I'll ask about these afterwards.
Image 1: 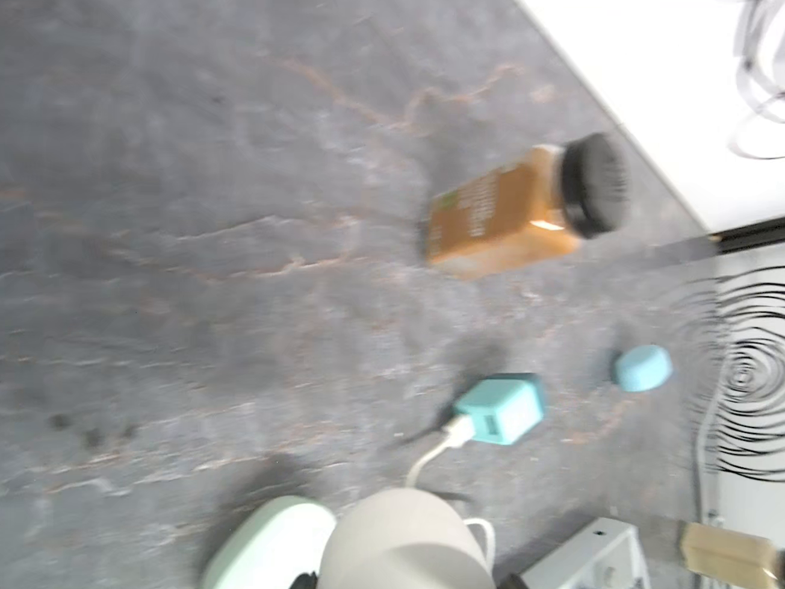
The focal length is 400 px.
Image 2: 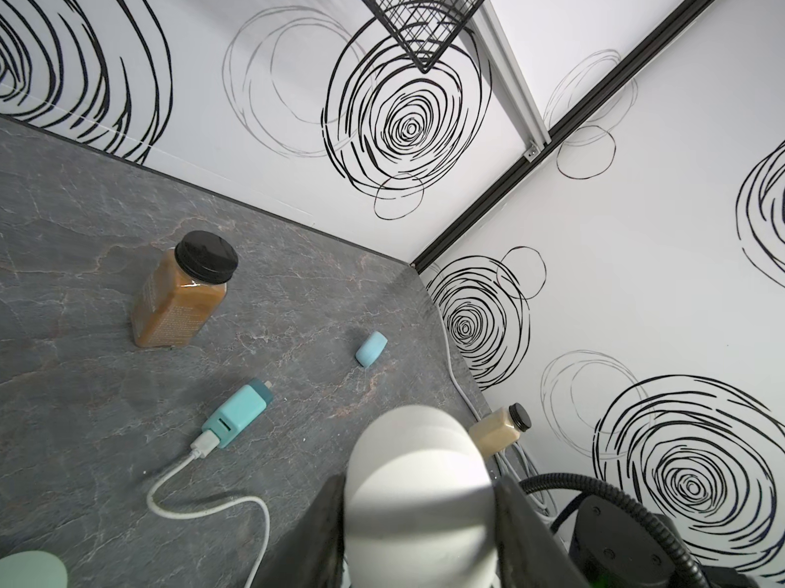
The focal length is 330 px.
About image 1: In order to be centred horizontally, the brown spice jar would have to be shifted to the left.
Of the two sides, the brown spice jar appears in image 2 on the left.
